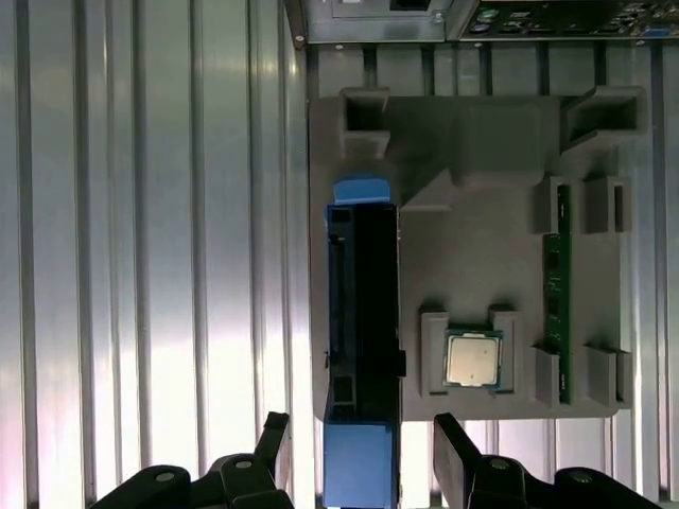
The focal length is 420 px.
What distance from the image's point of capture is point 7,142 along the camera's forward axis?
28.7 centimetres

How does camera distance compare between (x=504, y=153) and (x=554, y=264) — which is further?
(x=554, y=264)

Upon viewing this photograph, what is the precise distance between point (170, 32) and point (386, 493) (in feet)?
1.011

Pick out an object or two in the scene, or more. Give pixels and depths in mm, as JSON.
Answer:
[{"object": "processor chip", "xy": [471, 357], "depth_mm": 268}, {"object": "green memory stick", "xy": [556, 287], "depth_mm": 266}, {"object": "disk", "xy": [361, 317], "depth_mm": 131}]

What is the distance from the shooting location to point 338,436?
12.8 centimetres

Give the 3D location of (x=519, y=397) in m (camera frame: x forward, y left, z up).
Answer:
(0.276, -0.119, -0.091)

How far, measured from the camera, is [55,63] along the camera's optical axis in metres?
0.287

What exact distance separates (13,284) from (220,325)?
5.80 inches

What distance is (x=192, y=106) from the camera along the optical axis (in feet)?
0.944

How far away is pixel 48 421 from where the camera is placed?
29.0cm

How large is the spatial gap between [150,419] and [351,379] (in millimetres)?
221

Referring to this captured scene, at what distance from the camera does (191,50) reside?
28.7 centimetres

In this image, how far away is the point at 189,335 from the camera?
0.289 metres

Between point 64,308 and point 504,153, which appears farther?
point 64,308

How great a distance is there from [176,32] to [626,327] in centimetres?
37.4

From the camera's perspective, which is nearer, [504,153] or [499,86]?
[504,153]

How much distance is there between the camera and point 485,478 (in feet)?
0.315

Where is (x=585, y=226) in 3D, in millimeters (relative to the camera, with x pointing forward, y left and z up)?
(280, -165, 22)
